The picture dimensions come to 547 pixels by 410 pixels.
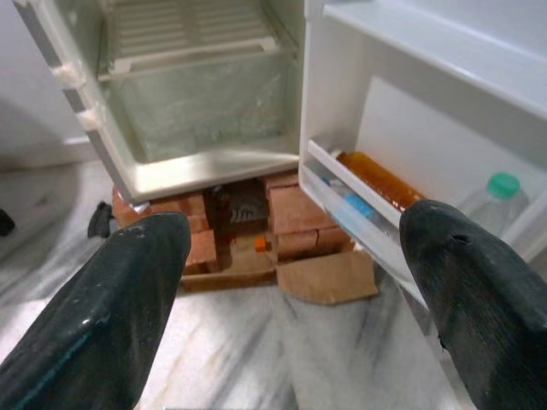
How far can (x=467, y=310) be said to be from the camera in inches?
2.80

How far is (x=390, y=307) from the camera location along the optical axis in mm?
844

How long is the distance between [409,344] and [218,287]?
0.470 metres

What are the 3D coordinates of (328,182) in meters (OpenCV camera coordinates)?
(0.093, -0.038, 0.614)

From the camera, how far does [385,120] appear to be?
1.773ft

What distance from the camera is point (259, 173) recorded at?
814 millimetres

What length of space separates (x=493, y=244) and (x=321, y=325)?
80.3 cm

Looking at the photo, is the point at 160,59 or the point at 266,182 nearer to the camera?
the point at 160,59

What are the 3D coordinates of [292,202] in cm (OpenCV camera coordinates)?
(3.9, -0.3, 80.8)

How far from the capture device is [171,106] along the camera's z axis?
72.6 centimetres

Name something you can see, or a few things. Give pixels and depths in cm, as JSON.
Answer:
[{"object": "cardboard scrap", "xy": [325, 278], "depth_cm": 83.2}, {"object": "green cap", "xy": [495, 191], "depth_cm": 40.0}, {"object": "orange bottle", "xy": [381, 181], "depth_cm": 57.7}, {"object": "blue-labelled bottle", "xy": [351, 206], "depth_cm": 55.8}]

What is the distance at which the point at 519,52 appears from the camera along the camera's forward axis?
0.331 m

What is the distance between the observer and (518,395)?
61mm

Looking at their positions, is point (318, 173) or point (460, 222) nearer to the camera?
point (460, 222)

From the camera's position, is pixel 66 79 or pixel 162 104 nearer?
pixel 66 79

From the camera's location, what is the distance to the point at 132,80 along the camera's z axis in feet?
2.145

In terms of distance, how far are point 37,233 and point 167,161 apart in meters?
0.500

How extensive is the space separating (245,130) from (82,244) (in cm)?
56.4
